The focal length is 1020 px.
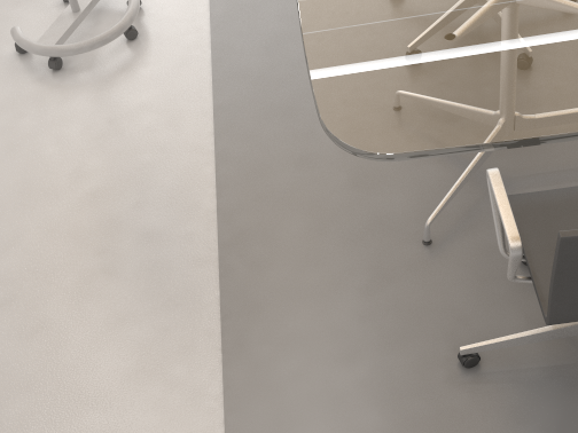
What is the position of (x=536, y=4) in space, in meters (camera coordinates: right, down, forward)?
(0.68, -0.59, 2.82)

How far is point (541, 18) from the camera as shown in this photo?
278 centimetres

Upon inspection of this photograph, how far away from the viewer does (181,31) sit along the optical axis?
421cm

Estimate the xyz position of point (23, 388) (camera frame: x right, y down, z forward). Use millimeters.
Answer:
(-799, 519, 3054)

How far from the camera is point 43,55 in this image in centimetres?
408

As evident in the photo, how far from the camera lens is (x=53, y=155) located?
12.4ft

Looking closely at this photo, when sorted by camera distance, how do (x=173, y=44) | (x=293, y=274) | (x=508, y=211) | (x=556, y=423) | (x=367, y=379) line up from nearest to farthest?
1. (x=508, y=211)
2. (x=556, y=423)
3. (x=367, y=379)
4. (x=293, y=274)
5. (x=173, y=44)

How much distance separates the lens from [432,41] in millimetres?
2771

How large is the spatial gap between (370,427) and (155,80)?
5.94 feet

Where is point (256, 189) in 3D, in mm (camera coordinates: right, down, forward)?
(-112, -92, 3501)

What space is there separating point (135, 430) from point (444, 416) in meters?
0.88

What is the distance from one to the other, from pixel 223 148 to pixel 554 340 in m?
1.39

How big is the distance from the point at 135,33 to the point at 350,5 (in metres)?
1.50

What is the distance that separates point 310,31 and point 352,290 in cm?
81

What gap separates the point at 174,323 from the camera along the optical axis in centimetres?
315

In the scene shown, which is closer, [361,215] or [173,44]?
[361,215]

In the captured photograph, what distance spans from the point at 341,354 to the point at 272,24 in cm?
168

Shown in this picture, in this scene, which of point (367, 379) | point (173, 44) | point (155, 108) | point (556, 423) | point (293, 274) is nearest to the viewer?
point (556, 423)

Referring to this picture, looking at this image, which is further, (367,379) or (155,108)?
(155,108)

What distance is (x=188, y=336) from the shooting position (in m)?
3.11

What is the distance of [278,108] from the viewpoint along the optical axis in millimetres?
3784

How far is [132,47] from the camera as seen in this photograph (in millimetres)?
4176

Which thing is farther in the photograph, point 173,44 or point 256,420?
point 173,44
